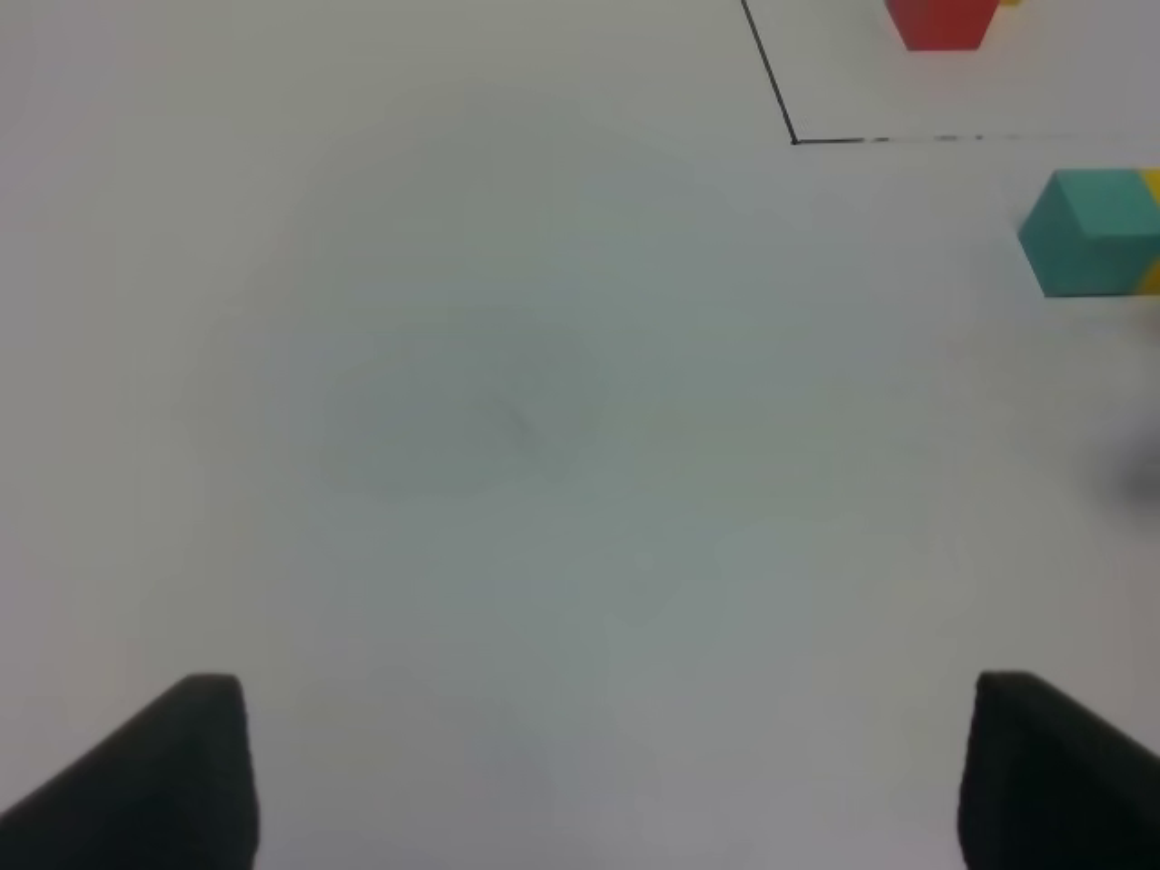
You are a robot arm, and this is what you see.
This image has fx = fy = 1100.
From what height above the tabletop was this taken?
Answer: 33.5 centimetres
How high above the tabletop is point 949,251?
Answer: 0.0 centimetres
